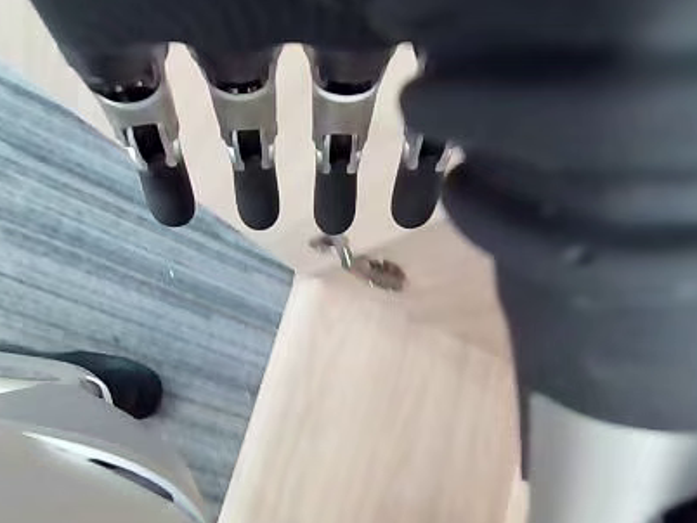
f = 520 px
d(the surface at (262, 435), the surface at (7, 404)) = 41.8 centimeters.
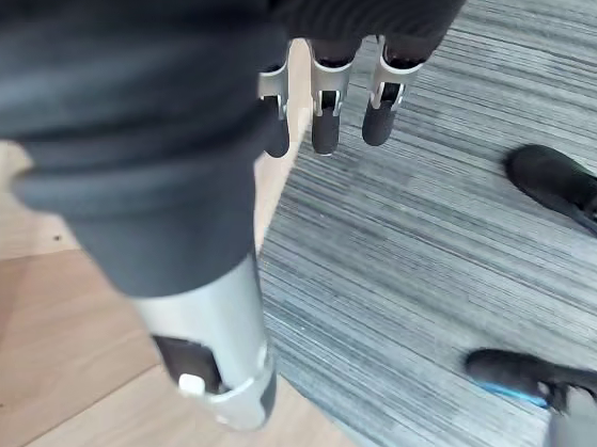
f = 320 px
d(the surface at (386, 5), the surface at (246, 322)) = 6.7 centimeters.
